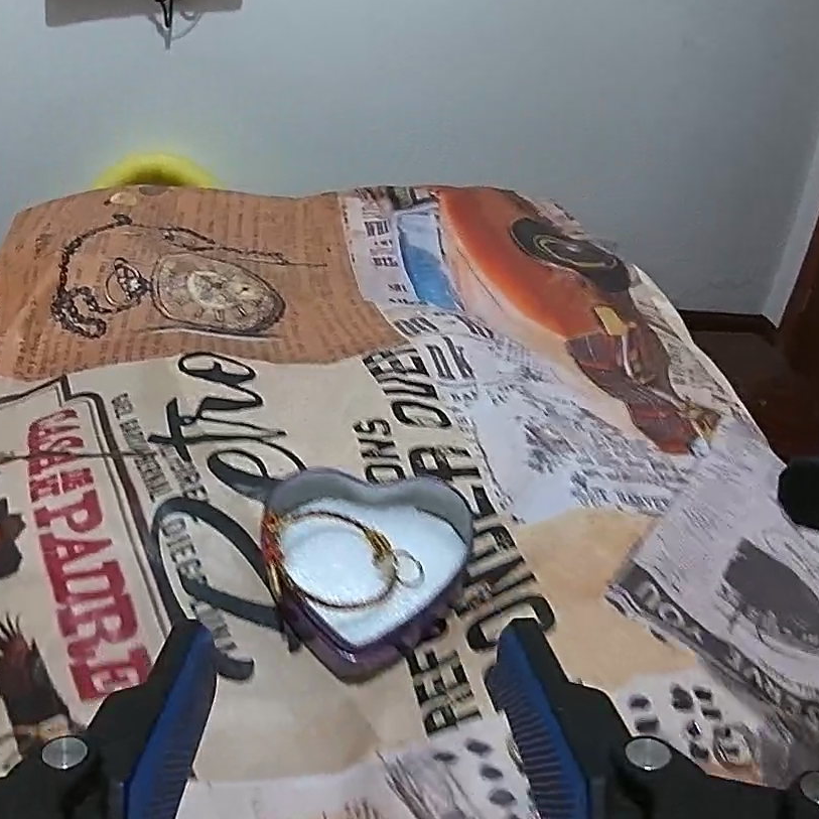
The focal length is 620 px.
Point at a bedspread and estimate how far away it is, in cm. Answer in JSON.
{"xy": [559, 453], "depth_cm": 36.1}
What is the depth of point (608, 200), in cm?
151.4
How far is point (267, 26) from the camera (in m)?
1.044
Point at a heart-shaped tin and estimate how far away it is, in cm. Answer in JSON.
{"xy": [358, 640], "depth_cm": 24.8}
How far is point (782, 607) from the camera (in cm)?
29.9
